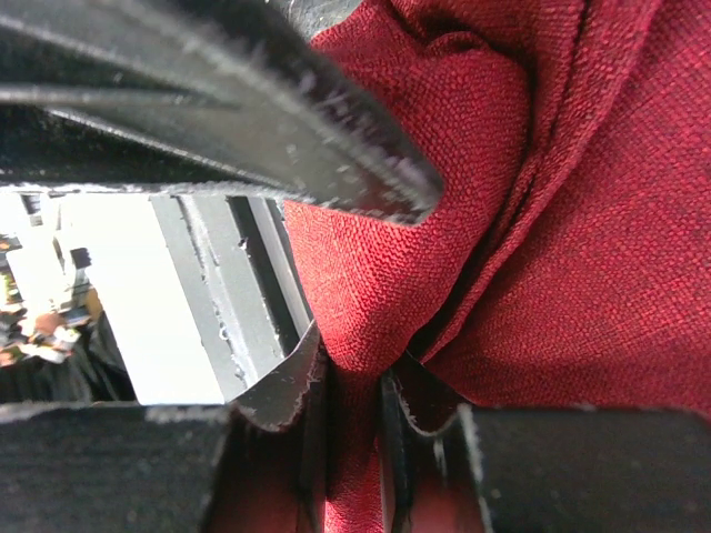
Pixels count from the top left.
greater camera distance (the surface at (x=42, y=177), the surface at (x=321, y=273))	The surface at (x=321, y=273).
est. distance the surface at (x=151, y=345) to the red napkin near (x=577, y=222)	46.8 centimeters.
closer to camera (the red napkin near (x=577, y=222) vs the surface at (x=523, y=502))	The surface at (x=523, y=502).
Euclidean the surface at (x=42, y=177)–the surface at (x=523, y=502)	7.8 centimeters.
the surface at (x=600, y=258) → the surface at (x=321, y=273) length	5.6 centimeters.
distance from the surface at (x=530, y=30) to the surface at (x=321, y=308)	6.9 centimeters.
sensor-to-surface at (x=530, y=30) distance	7.8 centimeters.
the surface at (x=600, y=258) depth value	8.4 centimeters.
